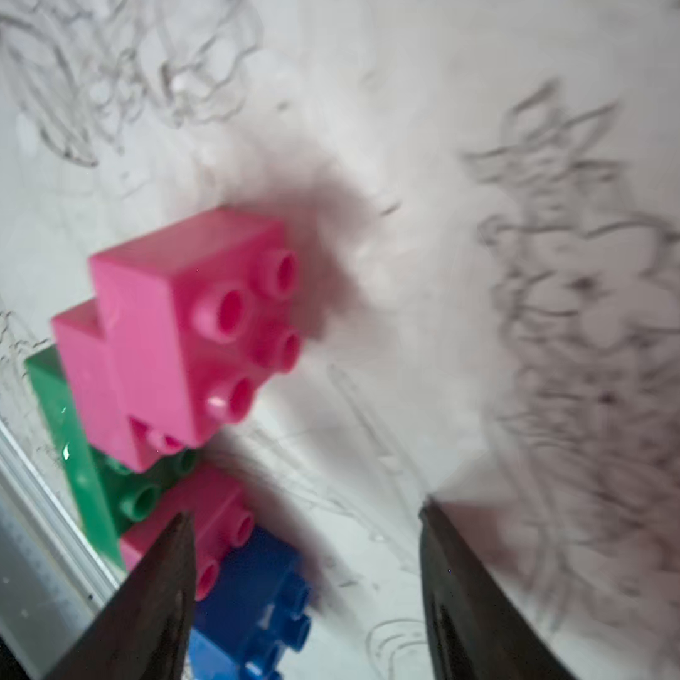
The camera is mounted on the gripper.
(1) Would lining up on the blue brick @ 251,621 mean heading right?
Solution: no
(2) teleop check: sideways distance from claw to the green lego brick @ 118,495?
Solution: left by 5.0 centimetres
(3) camera image wise should i go up or down to be aiming at the pink brick @ 197,286
Solution: up
